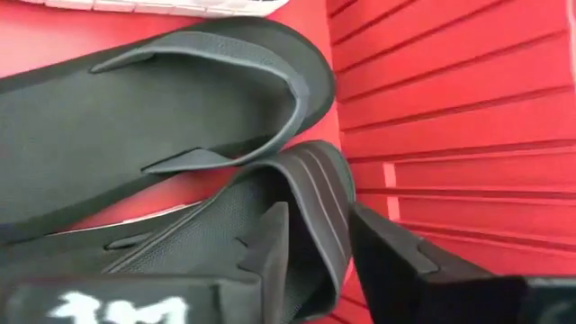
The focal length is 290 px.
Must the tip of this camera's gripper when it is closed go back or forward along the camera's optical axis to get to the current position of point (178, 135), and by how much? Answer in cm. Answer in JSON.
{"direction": "forward", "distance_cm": 8.8}

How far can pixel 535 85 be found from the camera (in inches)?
6.89

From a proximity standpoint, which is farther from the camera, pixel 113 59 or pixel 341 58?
pixel 341 58

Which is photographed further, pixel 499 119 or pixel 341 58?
pixel 341 58

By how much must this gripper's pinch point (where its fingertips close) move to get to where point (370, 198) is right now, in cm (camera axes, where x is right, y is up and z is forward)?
(6.8, -1.6, 17.3)

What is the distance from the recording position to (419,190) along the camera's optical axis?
9.52 inches

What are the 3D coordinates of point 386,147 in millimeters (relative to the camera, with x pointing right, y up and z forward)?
(88, 14, 264)

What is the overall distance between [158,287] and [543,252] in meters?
0.23

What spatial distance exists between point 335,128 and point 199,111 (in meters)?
0.15

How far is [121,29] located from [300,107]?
0.14m

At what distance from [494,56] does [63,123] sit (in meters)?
0.27

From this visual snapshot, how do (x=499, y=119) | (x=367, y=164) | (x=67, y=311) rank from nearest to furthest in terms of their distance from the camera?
(x=67, y=311) → (x=499, y=119) → (x=367, y=164)

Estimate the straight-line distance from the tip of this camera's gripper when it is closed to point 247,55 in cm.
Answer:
12.7

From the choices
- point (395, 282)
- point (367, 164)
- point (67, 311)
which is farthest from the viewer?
point (367, 164)

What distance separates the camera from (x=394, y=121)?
257mm

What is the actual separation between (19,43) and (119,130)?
0.08 metres

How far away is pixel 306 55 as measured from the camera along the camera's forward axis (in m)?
0.27

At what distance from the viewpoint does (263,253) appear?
2.59 inches

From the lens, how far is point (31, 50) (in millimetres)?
173

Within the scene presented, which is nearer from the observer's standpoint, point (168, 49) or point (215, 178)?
point (168, 49)

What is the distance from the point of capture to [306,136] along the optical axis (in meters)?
0.28

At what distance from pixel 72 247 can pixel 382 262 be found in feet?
0.57

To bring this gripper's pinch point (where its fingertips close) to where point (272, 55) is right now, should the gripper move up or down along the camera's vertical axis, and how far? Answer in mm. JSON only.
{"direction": "up", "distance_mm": 93}

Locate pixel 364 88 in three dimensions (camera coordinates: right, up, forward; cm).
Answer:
(7.2, 7.1, 27.8)

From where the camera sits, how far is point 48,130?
155 mm

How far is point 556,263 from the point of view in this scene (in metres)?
0.17

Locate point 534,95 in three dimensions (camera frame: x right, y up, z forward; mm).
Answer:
(150, 41, 176)
